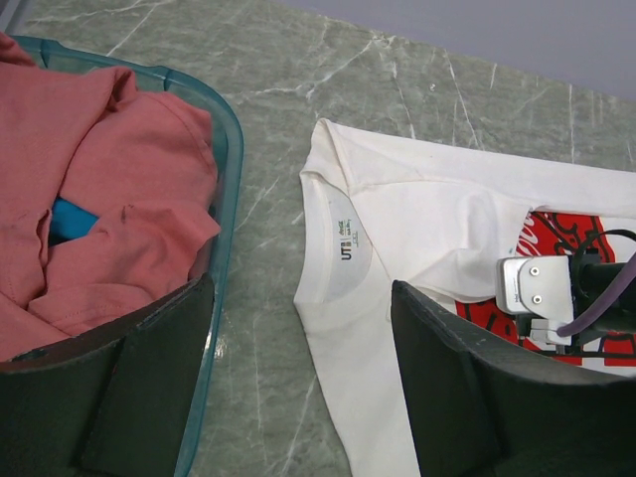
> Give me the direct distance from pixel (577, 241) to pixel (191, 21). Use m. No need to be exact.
Around 0.58 meters
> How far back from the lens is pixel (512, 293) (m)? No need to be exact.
Around 0.28 meters
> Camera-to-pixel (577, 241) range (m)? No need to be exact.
Around 0.51 meters
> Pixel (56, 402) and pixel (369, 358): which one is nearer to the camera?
Pixel (56, 402)
